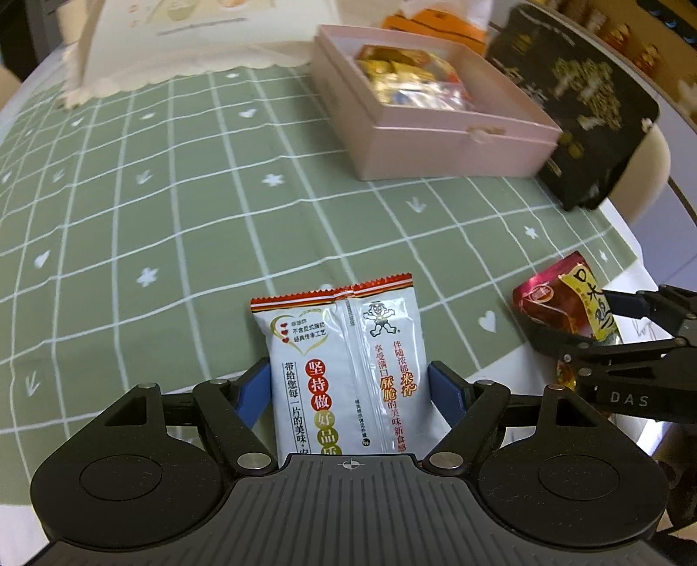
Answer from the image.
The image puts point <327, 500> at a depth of 5.0 cm.
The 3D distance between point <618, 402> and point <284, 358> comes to 15.6 cm.
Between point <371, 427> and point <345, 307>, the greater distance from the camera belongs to point <345, 307>.
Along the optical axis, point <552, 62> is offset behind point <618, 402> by 13.3 cm.
